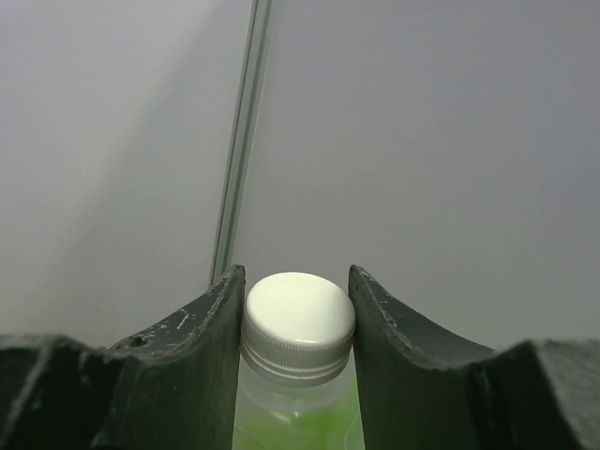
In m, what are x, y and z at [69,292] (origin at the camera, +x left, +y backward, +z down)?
(0.395, -0.614, 0.106)

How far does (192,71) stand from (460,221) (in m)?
0.457

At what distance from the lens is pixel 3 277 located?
1.777 feet

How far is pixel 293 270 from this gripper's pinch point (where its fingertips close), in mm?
458

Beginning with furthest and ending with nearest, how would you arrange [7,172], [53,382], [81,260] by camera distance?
[81,260] > [7,172] > [53,382]

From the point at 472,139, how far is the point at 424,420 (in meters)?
0.372

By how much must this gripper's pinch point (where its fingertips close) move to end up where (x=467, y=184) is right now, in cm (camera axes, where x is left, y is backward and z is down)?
(-17.3, -23.4, -6.6)

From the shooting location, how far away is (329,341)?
0.111 meters

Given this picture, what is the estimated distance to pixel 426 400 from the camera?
5.9cm

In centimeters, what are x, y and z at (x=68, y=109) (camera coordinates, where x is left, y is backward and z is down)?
(32.3, -50.0, -16.5)

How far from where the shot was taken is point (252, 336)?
11.3 cm

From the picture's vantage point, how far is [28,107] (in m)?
0.473

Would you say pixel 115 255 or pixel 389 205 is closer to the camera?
pixel 389 205

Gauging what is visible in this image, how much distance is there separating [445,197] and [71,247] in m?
0.562

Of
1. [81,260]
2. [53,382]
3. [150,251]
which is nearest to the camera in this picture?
[53,382]

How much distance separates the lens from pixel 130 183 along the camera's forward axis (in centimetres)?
59.6

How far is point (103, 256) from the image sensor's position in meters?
0.623

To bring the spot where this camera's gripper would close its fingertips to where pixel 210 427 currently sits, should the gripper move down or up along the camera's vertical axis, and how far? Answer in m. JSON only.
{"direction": "down", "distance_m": 0.028}

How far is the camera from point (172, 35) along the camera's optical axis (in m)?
0.536

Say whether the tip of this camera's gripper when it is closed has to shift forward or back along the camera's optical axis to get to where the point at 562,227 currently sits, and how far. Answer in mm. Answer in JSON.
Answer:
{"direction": "forward", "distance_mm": 173}

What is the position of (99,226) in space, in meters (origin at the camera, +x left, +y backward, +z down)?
(0.333, -0.595, -0.004)

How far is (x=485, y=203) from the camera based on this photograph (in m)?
0.369

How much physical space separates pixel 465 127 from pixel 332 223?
0.222 m

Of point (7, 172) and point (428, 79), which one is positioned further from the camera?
point (7, 172)

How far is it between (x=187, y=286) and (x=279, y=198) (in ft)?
0.982

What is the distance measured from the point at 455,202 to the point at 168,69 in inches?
17.88

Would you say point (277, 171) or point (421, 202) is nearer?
point (421, 202)
